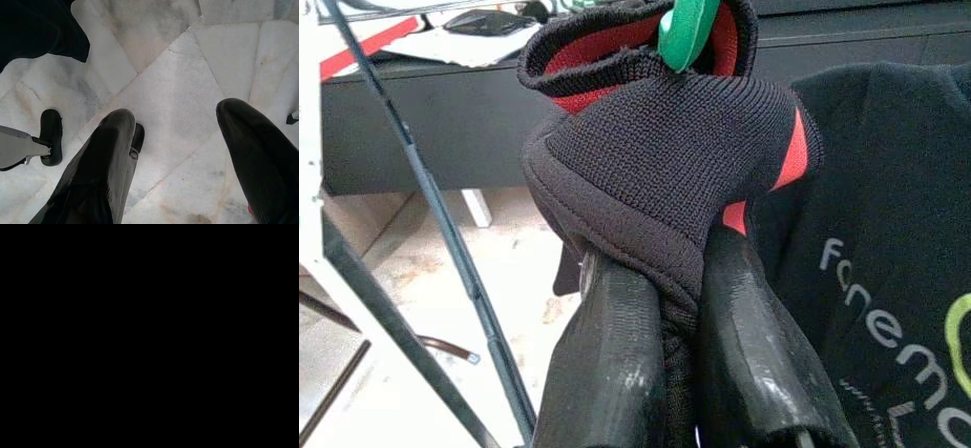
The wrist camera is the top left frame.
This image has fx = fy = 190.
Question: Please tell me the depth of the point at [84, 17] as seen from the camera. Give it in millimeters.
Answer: 621 mm

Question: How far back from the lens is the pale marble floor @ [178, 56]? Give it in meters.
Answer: 0.628 m

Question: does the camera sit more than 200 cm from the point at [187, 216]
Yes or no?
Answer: no

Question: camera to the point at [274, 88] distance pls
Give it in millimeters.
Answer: 639 mm

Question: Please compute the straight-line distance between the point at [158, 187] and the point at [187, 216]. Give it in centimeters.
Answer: 15.4 cm

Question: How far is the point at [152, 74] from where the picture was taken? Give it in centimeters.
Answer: 63.3 cm

